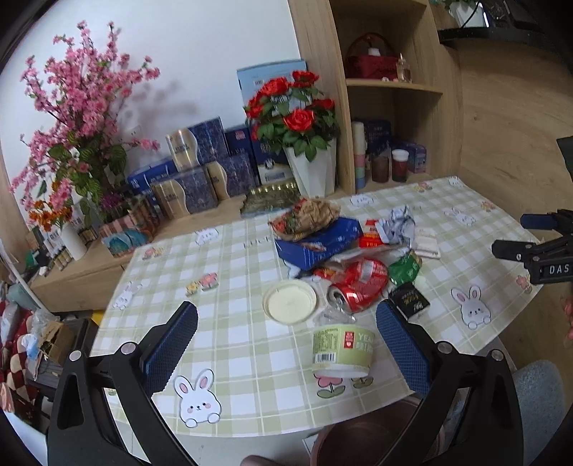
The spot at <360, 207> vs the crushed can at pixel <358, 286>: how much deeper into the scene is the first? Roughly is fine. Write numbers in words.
twenty-seven centimetres
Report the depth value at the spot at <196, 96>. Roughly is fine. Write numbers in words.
seventy-four centimetres
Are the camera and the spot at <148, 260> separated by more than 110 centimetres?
no
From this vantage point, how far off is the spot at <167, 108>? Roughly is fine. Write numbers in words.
seventy-four centimetres
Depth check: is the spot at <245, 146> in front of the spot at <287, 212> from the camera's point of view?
no
